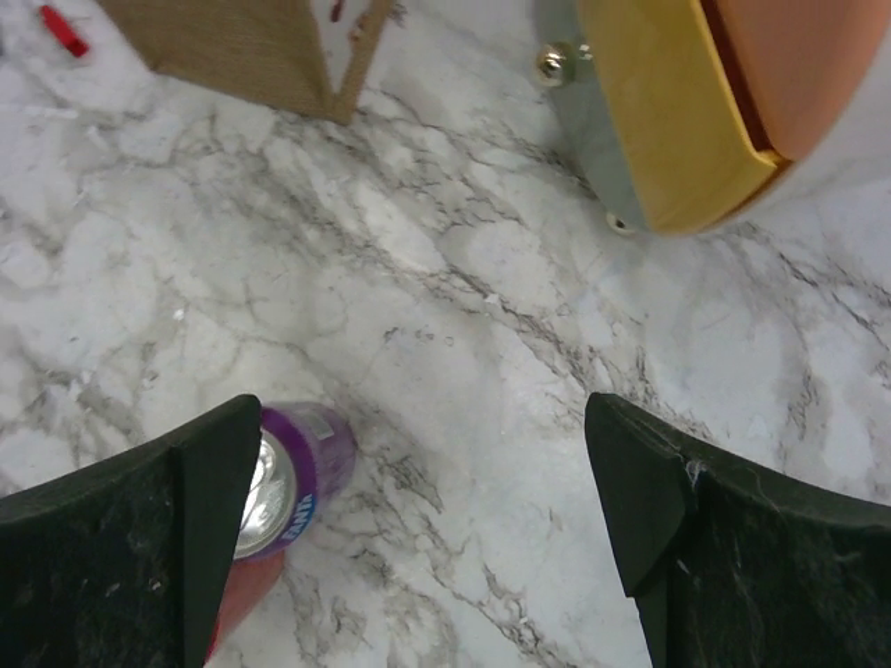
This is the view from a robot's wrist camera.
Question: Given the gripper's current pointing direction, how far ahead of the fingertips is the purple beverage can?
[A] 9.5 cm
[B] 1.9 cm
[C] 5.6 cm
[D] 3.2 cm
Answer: D

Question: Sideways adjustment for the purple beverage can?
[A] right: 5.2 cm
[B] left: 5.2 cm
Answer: B

